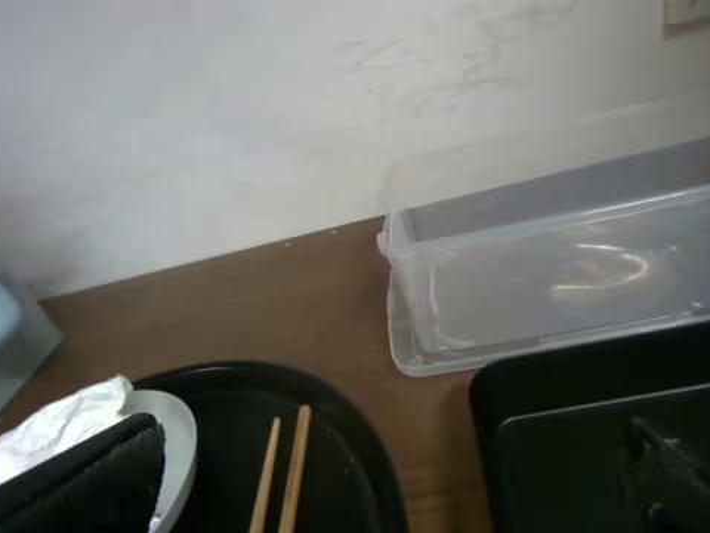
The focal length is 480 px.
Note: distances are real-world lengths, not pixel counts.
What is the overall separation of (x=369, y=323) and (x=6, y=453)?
264 millimetres

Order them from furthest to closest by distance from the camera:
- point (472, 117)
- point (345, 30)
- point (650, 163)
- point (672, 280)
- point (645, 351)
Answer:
1. point (472, 117)
2. point (345, 30)
3. point (650, 163)
4. point (672, 280)
5. point (645, 351)

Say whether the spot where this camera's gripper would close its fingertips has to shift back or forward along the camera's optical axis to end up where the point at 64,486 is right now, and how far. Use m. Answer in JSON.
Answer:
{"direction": "back", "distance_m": 0.024}

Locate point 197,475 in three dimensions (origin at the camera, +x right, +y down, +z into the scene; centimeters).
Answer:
(-10.5, 14.1, 33.0)

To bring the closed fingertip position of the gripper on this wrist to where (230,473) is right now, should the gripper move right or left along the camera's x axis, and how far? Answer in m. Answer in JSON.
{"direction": "left", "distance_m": 0.088}

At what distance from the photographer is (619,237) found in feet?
0.93

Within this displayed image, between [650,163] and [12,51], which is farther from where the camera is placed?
[12,51]

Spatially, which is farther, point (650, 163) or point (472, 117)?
point (472, 117)

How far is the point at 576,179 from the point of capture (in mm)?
456

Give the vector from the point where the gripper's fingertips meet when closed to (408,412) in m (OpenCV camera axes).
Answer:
(0.031, 0.065, 0.231)

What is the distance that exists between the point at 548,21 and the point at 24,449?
1.962 ft

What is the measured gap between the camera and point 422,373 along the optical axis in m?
0.35

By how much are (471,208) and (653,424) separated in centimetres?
26.6

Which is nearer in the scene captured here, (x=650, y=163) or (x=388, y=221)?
(x=388, y=221)

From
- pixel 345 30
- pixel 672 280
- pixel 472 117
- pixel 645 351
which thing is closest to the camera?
pixel 645 351

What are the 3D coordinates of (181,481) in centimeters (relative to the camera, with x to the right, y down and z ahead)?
(-10.6, 13.3, 30.2)

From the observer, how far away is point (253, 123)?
0.58 m

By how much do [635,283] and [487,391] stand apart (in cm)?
13.4

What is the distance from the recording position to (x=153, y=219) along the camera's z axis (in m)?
0.64

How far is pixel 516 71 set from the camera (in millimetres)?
536

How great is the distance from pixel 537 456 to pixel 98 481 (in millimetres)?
245

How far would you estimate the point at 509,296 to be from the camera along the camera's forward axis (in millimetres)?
324

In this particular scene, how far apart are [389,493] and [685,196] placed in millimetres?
234

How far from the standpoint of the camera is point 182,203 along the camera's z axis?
0.63 meters

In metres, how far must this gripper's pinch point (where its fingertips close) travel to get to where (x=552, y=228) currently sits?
0.22

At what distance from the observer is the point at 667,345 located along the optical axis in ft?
0.86

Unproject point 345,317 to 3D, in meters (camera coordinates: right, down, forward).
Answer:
(-0.008, 0.048, 0.450)
